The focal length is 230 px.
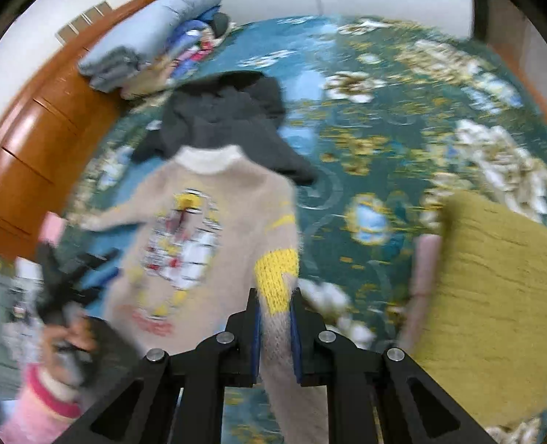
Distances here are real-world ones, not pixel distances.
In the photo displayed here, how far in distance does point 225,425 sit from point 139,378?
32.3 centimetres

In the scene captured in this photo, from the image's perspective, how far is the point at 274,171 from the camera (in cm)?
36.8

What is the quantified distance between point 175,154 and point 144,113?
557mm

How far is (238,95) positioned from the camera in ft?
1.42

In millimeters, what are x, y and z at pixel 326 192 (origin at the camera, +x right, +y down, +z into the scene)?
(87, -49, 360)

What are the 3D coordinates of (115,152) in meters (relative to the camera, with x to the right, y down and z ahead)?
(-0.637, -0.292, 0.715)

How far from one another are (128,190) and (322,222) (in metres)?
0.56

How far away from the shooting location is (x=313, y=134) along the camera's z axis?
42.8cm

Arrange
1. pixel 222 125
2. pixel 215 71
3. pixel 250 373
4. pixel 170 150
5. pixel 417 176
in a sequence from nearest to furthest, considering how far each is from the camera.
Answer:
pixel 250 373
pixel 417 176
pixel 222 125
pixel 170 150
pixel 215 71

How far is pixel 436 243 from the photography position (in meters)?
0.23

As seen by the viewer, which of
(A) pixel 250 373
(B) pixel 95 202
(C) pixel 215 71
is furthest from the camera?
(C) pixel 215 71

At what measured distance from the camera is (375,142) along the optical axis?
1.231ft

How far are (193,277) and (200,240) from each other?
0.07 meters

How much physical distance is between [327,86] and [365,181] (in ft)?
1.04

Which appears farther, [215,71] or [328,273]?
[215,71]

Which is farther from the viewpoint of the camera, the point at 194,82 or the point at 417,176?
the point at 194,82

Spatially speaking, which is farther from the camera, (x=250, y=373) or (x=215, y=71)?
(x=215, y=71)

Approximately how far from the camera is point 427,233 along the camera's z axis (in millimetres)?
277

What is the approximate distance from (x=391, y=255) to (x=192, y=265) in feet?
1.01

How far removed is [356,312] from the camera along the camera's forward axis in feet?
0.87

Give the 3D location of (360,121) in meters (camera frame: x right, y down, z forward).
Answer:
(0.179, -0.210, 0.409)

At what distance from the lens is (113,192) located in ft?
1.94

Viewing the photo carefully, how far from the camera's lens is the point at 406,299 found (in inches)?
9.79
